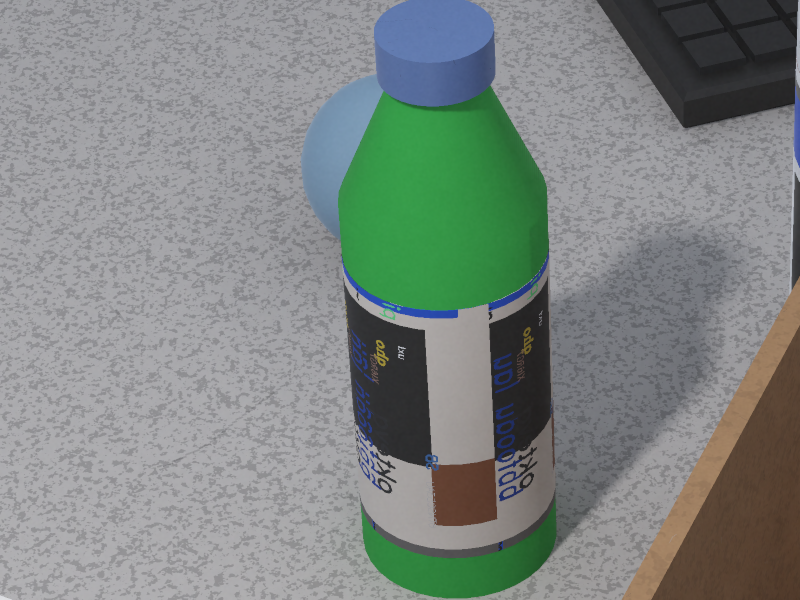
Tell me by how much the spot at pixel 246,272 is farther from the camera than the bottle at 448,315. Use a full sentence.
Along the optical axis, the spot at pixel 246,272 is offset behind the bottle at 448,315 by 18.1cm.
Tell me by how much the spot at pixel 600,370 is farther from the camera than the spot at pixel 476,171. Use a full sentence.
Along the optical axis, the spot at pixel 600,370 is offset behind the spot at pixel 476,171 by 15.0cm.
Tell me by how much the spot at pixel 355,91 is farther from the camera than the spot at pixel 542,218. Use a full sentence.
Along the optical axis, the spot at pixel 355,91 is offset behind the spot at pixel 542,218 by 15.6cm.
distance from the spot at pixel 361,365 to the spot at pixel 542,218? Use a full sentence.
Between the spot at pixel 361,365 and the spot at pixel 542,218, the distance is 6.5cm.
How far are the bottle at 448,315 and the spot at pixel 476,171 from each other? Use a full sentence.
A string stretched from the bottle at 448,315 to the spot at pixel 476,171 would measure 4.0cm.
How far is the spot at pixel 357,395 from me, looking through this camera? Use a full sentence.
In camera coordinates, the spot at pixel 357,395 has a depth of 89.1cm.
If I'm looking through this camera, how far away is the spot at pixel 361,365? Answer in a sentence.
The camera's distance to the spot at pixel 361,365 comes out to 88.0cm.
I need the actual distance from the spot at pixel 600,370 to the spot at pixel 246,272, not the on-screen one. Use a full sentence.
The 3D distance between the spot at pixel 600,370 and the spot at pixel 246,272 comes to 12.0cm.
